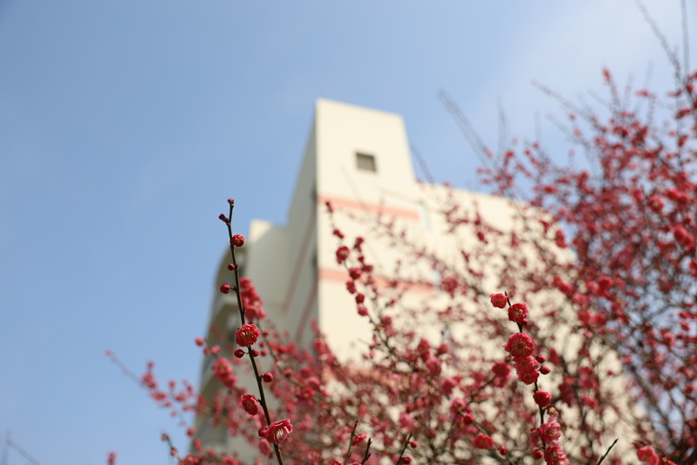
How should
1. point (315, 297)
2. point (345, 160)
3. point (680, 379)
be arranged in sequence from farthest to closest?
point (345, 160), point (315, 297), point (680, 379)

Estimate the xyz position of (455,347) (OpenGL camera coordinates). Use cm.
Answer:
(193, -207, -880)

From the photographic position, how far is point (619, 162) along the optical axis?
7605 mm

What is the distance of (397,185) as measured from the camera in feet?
43.4

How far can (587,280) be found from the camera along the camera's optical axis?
5.20 metres

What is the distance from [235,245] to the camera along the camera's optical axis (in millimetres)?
1818

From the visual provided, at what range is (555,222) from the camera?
25.5 ft

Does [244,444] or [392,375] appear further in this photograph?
[244,444]

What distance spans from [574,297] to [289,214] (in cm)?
1296

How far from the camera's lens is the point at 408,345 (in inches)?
277

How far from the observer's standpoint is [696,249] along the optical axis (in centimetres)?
421

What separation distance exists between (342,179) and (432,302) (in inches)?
159

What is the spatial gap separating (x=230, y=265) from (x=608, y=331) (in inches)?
131

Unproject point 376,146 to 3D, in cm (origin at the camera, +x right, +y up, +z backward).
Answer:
(81, 251, -1420)

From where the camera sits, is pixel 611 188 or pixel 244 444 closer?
pixel 611 188

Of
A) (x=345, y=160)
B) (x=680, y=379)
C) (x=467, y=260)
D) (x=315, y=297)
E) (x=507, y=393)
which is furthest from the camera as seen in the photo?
(x=345, y=160)

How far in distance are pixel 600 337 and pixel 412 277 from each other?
25.6 ft

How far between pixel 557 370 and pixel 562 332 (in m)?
8.66

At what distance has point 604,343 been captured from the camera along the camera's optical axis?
11.9ft

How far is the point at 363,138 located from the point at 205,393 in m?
9.61

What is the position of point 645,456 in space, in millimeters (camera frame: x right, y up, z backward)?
(1481, -1119, -2441)

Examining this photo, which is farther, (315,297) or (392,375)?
(315,297)

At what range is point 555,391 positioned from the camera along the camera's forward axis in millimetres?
6098
